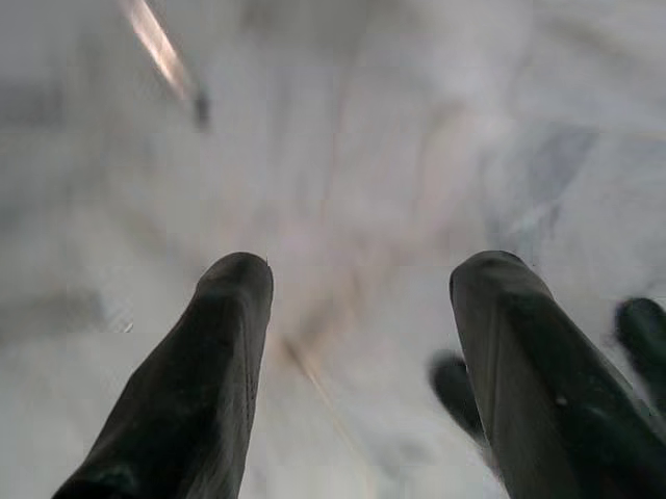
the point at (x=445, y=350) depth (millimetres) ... 626
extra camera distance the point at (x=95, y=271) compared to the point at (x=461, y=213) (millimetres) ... 145
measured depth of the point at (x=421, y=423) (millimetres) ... 619
